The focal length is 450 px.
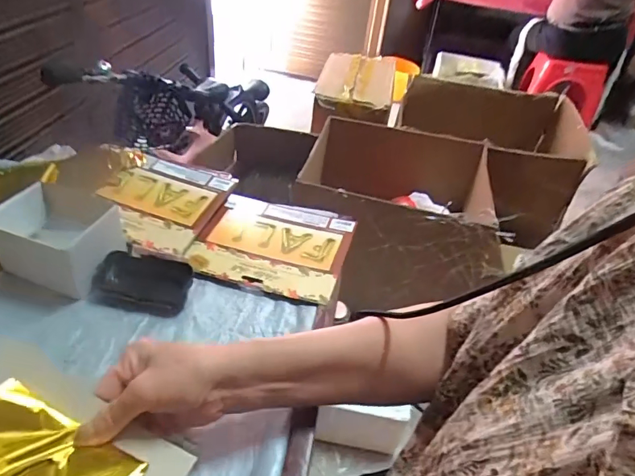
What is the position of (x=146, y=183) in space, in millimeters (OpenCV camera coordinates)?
(-248, -79, 629)

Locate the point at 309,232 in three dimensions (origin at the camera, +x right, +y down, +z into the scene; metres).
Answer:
(-0.012, -0.007, 0.603)

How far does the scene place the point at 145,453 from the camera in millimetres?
332

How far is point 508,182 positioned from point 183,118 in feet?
3.117

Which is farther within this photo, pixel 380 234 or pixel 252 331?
pixel 380 234

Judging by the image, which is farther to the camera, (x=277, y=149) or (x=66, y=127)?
(x=277, y=149)

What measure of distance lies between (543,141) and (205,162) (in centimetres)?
129.5

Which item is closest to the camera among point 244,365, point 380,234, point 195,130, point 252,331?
point 244,365

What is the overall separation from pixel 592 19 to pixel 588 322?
8.212 feet

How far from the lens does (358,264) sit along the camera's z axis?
1.082m

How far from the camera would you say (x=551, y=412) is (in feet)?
0.776

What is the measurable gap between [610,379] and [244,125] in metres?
1.370

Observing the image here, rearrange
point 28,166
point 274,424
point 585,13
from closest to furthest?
point 274,424 < point 28,166 < point 585,13

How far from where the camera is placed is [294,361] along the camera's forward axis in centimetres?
36.6

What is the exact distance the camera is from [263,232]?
1.971 feet

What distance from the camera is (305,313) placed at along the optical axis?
0.501m

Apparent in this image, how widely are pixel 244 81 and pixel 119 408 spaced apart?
266.4 centimetres

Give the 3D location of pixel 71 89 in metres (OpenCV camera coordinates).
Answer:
(-0.568, -0.343, 0.995)

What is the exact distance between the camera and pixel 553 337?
0.860 ft

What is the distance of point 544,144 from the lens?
71.52 inches

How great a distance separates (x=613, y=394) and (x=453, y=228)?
2.591ft

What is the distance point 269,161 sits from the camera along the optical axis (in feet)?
5.320

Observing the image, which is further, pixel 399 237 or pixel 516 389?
pixel 399 237
